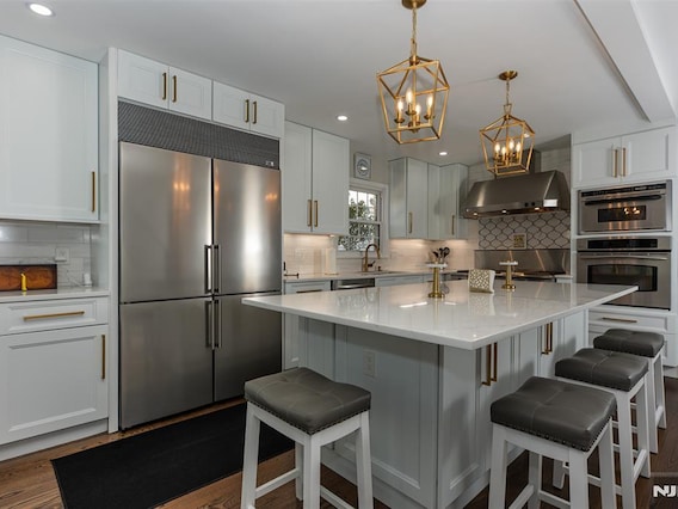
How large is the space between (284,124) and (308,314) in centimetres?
253

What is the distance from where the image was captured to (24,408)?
7.29 ft

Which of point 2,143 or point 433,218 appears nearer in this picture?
point 2,143

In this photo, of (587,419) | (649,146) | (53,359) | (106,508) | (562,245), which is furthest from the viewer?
(562,245)

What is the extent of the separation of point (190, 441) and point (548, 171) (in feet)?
14.8

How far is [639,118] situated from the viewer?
3.60 metres

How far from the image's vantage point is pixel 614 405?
1400mm

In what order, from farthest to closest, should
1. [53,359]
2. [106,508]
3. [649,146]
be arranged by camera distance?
[649,146]
[53,359]
[106,508]

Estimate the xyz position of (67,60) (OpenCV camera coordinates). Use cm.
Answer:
(-176, -126, 255)

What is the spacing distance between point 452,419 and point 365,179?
149 inches

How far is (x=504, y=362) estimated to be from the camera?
189 centimetres

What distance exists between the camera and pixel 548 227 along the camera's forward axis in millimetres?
4826

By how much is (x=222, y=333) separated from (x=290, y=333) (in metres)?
0.67

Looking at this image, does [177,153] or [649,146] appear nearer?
[177,153]

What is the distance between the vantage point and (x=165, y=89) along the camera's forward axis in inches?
106

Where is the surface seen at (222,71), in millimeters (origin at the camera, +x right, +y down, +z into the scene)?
(-833, -1314, 2798)

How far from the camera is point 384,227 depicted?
5.27 meters

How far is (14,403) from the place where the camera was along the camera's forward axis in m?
2.20

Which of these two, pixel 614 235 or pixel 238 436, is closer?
pixel 238 436

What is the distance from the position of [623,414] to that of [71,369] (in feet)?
9.59

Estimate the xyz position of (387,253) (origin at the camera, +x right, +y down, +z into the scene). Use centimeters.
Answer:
(66, -1, 528)

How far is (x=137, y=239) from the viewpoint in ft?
8.34

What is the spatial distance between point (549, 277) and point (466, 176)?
1936mm
